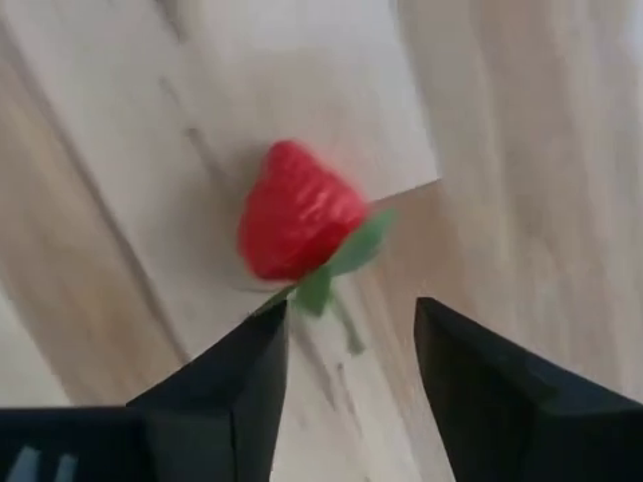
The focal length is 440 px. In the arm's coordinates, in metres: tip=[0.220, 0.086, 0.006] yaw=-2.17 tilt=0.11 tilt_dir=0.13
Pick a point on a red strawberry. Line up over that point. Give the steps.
Red strawberry: pixel (306, 209)
Going straight down, the gripper lands at: (358, 287)
Gap right in the image ≈ -0.013 m
Gap up in the image ≈ 0.026 m
Image right, in the arm's axes = (cos(yaw), sin(yaw)) = (cos(-2.17), sin(-2.17)) = (-0.564, -0.826)
Image up, in the arm's axes = (-sin(yaw), cos(yaw)) = (0.826, -0.564)
Move = gap right × image right + gap up × image up = -0.013 × (-0.564, -0.826) + 0.026 × (0.826, -0.564) = (0.029, -0.004) m
New position = tip + move = (0.220, 0.086) + (0.029, -0.004) = (0.249, 0.082) m
Length of the move = √(0.029² + (-0.004)²) = 0.029 m
Lined up to begin with (within 0.02 m)? 0.029 ≥ 0.02, so no
